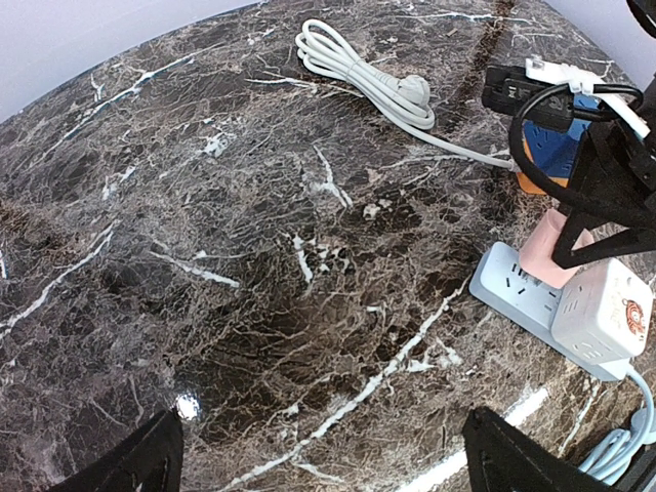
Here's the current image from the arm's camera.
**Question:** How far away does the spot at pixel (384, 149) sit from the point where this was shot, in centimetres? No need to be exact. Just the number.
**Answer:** 32

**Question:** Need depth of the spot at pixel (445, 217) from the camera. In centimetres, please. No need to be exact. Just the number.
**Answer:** 29

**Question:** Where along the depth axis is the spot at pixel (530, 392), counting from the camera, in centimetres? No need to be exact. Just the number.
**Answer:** 23

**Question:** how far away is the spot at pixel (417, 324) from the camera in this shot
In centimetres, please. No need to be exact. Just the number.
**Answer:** 26

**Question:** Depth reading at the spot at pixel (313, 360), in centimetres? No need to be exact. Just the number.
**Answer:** 24

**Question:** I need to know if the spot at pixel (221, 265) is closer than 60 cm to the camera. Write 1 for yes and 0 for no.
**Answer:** 1

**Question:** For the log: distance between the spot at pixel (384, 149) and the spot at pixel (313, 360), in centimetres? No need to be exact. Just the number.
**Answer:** 20

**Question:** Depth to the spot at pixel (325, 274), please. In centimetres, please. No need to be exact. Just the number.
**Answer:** 27

